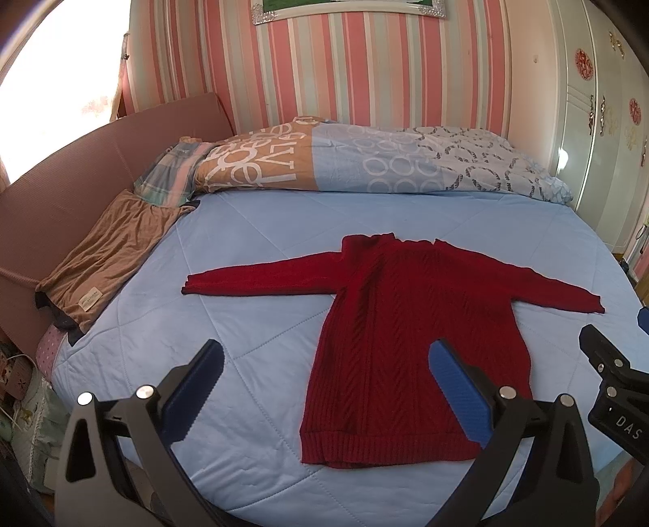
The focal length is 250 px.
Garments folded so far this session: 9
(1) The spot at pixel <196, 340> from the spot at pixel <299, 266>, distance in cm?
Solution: 29.6
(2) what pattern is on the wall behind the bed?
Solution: Vertical stripes
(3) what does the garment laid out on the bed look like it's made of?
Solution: It looks like knitted yarn.
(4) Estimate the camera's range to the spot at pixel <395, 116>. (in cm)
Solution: 150.7
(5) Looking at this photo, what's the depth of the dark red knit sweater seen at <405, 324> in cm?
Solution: 44.1
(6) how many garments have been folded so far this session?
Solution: 9 garments
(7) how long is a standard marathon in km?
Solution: About 42.2 km
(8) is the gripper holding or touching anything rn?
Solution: No, the jaws are open and not holding anything.
